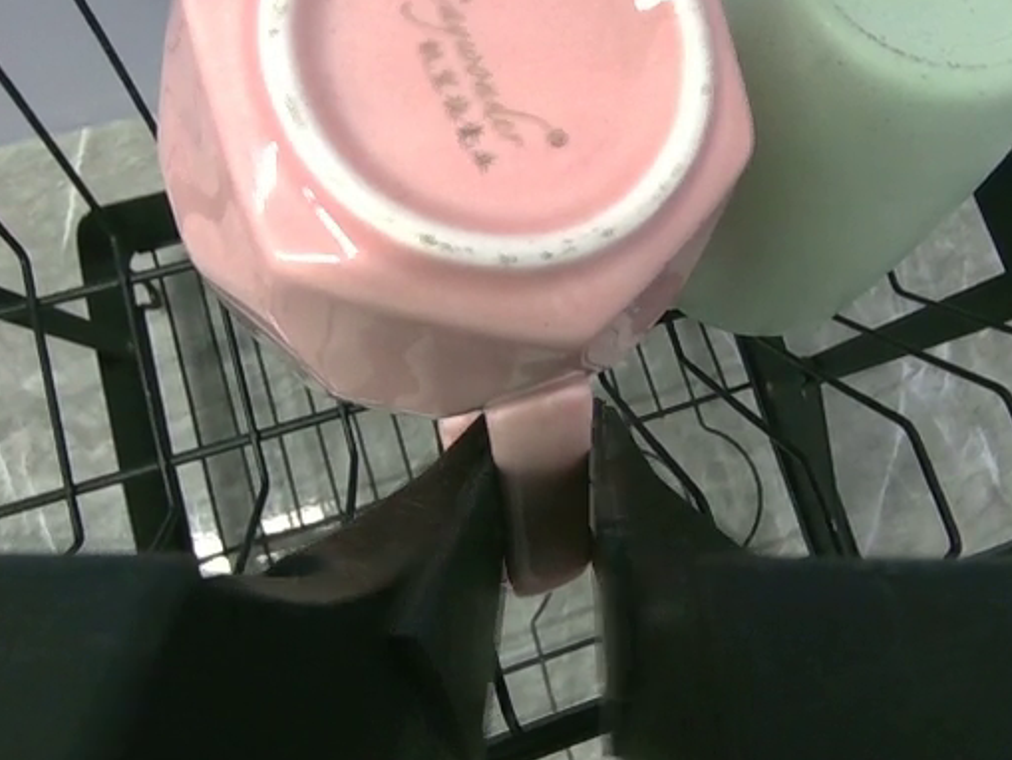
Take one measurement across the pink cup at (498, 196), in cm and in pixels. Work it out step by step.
Physical span ≈ 7.0 cm
Opposite edges: (166, 64), (687, 272)
Span in pixels = sqrt((687 - 166)^2 + (272 - 64)^2) = 561 px
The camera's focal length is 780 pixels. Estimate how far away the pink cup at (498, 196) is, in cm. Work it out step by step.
Depth = focal length * physical span / span in pixels = 780 * 7.0 / 561 = 9.7 cm
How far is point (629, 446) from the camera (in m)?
0.120
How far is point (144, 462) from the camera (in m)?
0.320
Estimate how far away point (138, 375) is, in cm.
33.3
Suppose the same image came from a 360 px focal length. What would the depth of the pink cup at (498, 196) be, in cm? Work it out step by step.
Depth = focal length * physical span / span in pixels = 360 * 7.0 / 561 = 4.5 cm
